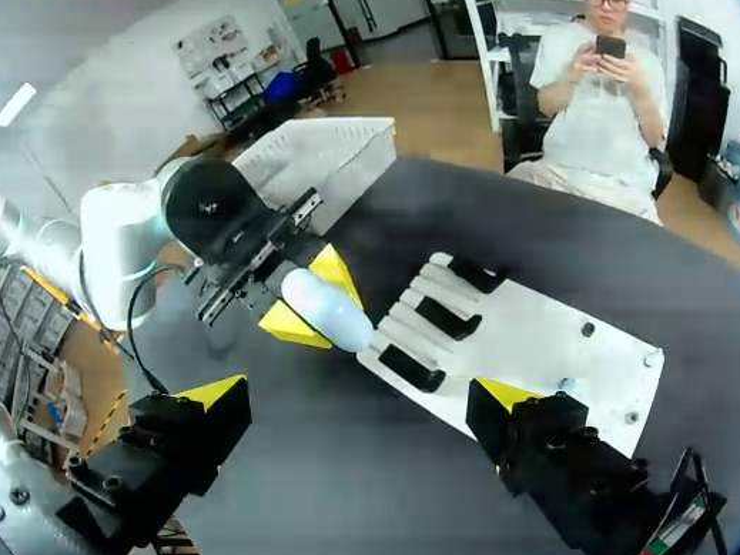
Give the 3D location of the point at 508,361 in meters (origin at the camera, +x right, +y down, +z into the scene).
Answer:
(0.129, 0.078, 0.253)

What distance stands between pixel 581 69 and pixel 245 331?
92.4 centimetres

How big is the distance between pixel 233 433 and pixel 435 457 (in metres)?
0.21

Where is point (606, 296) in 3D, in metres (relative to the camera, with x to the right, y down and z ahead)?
(0.255, 0.020, 0.252)

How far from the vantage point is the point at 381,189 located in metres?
0.48

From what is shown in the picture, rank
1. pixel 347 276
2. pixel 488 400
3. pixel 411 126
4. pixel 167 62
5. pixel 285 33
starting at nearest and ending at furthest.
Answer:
pixel 488 400, pixel 347 276, pixel 411 126, pixel 167 62, pixel 285 33

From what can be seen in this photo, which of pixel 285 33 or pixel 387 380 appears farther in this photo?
pixel 285 33

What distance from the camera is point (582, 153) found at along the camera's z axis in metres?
0.65

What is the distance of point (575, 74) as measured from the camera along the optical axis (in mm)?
520

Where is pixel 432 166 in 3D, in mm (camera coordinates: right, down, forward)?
(106, -188, 480)

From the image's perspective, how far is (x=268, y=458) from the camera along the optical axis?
274 mm

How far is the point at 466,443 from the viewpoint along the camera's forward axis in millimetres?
227

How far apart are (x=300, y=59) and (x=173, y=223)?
205.23 inches

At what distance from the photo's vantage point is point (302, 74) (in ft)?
9.55

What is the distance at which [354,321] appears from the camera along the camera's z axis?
0.505ft

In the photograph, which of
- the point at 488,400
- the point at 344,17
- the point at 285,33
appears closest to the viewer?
the point at 488,400

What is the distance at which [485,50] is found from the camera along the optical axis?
51.16 inches

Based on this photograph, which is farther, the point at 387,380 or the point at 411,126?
the point at 411,126

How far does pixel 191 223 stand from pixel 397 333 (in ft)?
0.73

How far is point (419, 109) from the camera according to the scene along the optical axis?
2253 millimetres

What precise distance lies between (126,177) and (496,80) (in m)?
4.00

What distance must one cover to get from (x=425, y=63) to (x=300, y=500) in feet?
13.79
